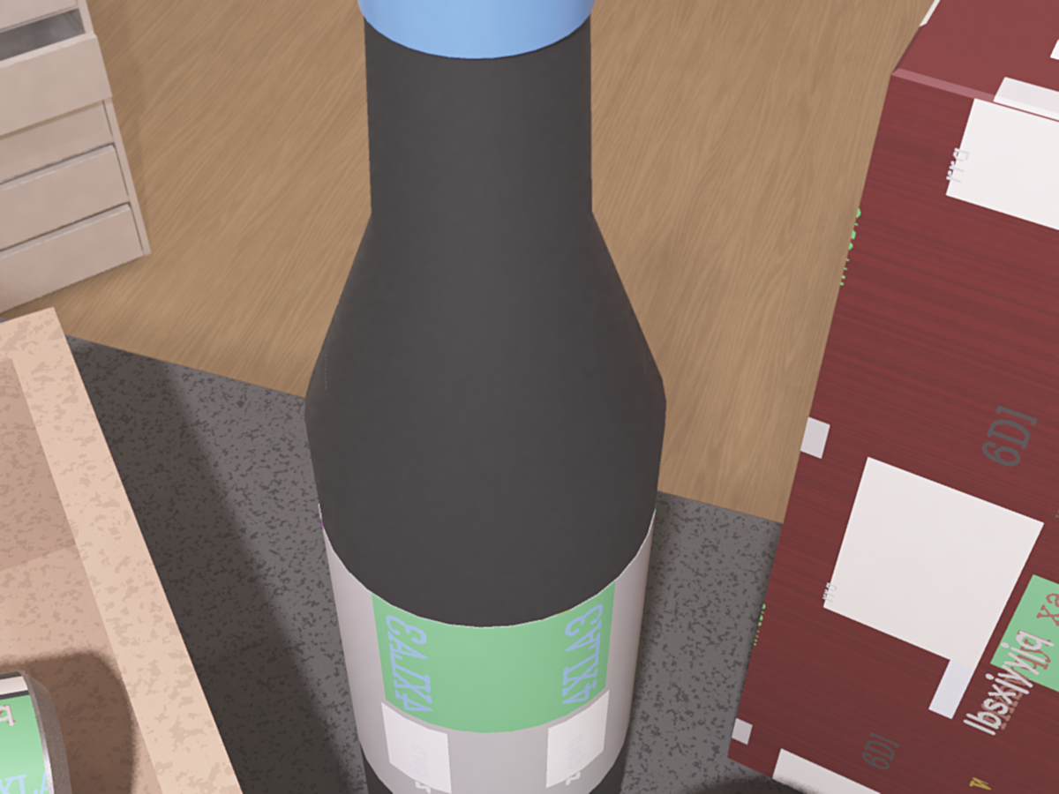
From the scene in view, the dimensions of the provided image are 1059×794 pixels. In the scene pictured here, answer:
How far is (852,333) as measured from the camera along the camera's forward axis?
8.82 inches

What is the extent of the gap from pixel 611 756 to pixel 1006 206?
0.477 ft

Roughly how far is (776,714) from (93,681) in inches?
6.64

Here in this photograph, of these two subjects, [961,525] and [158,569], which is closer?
[961,525]

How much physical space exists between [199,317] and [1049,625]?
1606 mm

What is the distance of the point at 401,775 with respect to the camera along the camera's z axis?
0.904ft

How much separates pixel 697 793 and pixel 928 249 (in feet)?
0.562

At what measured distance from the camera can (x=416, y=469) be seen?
0.669 feet

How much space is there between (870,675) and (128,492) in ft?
0.703

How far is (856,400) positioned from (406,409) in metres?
0.081

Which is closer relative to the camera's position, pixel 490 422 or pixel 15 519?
pixel 490 422

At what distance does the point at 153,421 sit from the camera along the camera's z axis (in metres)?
0.407

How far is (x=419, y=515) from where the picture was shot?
8.16 inches

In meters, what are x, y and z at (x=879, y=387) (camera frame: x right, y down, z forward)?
(0.058, -0.002, 0.229)

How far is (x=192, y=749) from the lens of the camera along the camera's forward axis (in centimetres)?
25.4

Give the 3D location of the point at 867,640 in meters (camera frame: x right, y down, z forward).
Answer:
(0.068, 0.049, 0.277)

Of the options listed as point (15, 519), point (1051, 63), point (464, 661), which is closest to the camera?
point (1051, 63)

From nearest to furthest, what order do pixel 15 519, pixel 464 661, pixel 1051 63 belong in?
pixel 1051 63 → pixel 464 661 → pixel 15 519

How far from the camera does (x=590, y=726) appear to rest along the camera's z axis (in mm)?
264

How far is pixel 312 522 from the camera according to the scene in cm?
38.3

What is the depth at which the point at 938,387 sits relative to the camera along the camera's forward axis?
223mm

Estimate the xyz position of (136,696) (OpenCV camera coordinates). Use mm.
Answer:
(-75, 57, 261)

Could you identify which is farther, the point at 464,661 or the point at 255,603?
the point at 255,603
